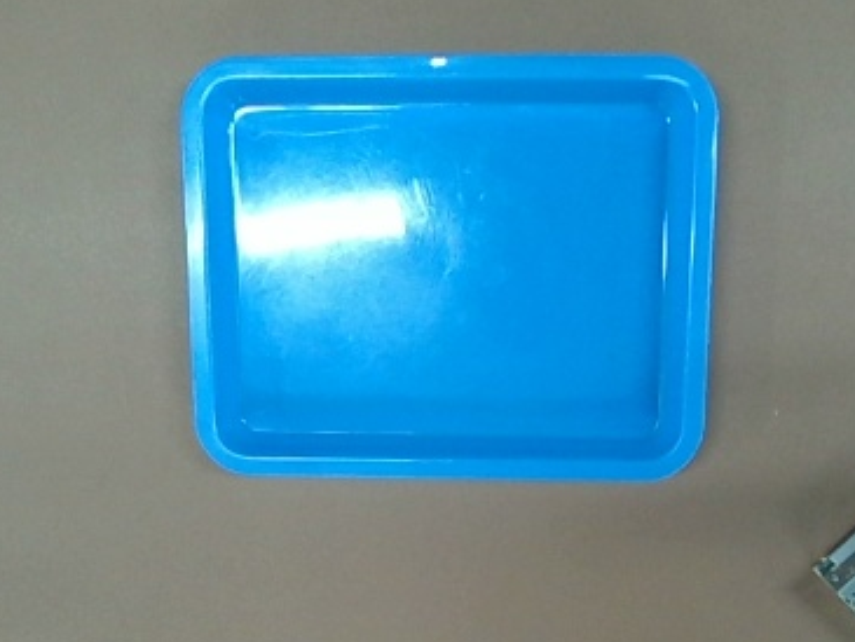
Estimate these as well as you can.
Input: How about the shiny blue rectangular tray, does it exceed 41 cm across? Return JSON.
Output: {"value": false}
Input: Find the distance between the shiny blue rectangular tray and the camera. In cm, please. Return JSON.
Output: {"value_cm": 59.7}
